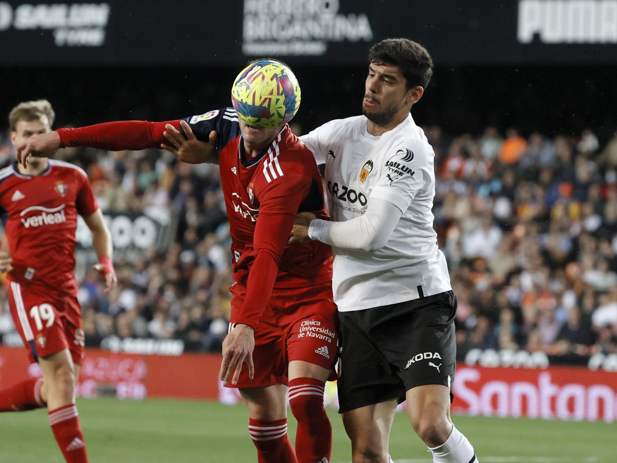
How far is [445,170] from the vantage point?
3333 cm

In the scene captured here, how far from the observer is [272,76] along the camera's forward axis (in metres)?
9.41

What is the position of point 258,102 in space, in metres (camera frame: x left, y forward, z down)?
(0.25, 9.29, -0.64)

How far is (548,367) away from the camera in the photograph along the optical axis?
24411 millimetres

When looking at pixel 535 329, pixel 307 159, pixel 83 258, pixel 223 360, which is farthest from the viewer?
pixel 83 258

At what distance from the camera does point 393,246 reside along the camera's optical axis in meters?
9.96

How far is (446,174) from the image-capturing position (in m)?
33.1

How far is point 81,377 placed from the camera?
28088mm

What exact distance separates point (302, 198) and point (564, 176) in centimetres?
2260

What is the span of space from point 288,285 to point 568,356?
14.7 meters

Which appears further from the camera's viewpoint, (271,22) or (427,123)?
(427,123)

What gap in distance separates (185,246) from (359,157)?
23.6 meters

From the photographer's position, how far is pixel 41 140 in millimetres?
9570

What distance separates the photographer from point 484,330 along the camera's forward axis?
2695 cm

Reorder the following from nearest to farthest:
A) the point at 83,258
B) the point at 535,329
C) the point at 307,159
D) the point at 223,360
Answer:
1. the point at 223,360
2. the point at 307,159
3. the point at 535,329
4. the point at 83,258

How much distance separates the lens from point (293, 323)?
10390 millimetres

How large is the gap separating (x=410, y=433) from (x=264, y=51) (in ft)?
29.8

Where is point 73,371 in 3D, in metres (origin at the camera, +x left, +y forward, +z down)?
(1.64, 12.93, 0.98)

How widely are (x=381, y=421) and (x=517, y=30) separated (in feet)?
58.5

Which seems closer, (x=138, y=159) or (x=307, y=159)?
(x=307, y=159)

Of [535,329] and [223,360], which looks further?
[535,329]

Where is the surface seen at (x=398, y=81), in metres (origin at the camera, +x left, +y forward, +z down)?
(-0.48, 9.89, -0.80)

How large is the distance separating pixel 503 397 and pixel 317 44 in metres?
6.46
